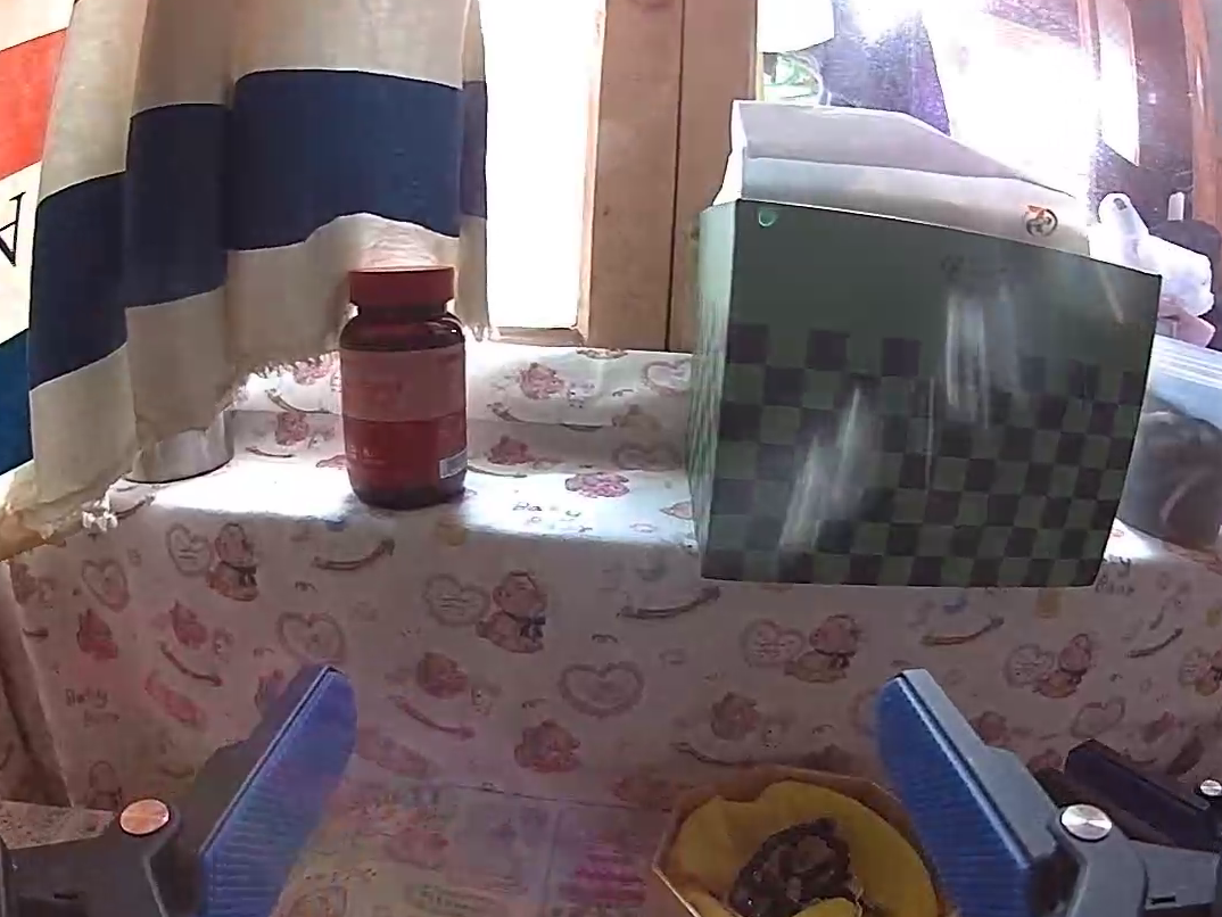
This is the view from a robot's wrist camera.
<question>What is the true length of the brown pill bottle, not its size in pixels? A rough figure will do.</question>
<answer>Approximately 10 cm.</answer>
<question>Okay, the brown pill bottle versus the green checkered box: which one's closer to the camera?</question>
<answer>The green checkered box.</answer>
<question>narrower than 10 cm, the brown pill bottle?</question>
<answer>Yes.</answer>
